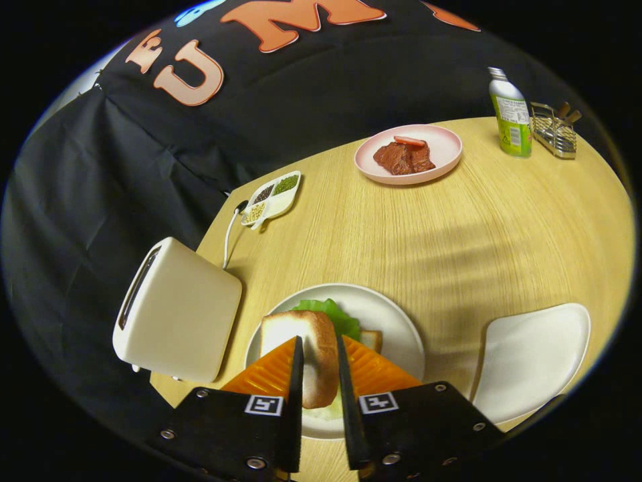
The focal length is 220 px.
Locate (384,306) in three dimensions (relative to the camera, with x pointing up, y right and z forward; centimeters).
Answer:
(-7.1, 6.1, 19.3)

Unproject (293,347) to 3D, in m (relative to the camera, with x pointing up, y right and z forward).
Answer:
(-0.076, -0.017, 0.123)

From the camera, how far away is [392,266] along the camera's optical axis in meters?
0.244

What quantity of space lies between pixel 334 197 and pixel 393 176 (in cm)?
12.3

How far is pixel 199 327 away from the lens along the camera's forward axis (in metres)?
0.241

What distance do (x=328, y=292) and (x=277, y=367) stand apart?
14.8 cm

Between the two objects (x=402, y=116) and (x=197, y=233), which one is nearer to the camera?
(x=402, y=116)

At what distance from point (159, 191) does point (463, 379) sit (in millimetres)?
1173

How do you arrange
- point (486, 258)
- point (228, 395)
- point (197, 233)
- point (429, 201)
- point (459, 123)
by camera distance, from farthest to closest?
point (197, 233) > point (459, 123) > point (429, 201) > point (486, 258) > point (228, 395)

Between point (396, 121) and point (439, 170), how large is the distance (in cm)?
35.7

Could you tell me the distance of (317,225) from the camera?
0.361 m

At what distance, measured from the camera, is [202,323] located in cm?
24.8

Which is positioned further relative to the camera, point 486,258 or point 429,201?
point 429,201

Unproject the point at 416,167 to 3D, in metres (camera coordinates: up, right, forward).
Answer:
(0.133, 0.149, 0.302)

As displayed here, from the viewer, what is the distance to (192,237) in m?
0.931

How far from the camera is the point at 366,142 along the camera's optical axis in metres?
0.415

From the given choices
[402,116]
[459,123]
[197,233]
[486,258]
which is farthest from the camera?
[197,233]

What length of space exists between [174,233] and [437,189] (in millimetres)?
1044

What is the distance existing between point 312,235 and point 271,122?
1.768ft

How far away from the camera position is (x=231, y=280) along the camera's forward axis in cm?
32.1

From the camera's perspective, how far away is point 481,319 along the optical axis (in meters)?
0.153

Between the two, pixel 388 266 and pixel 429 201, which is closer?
pixel 388 266

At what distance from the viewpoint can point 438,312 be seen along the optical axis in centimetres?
18.2
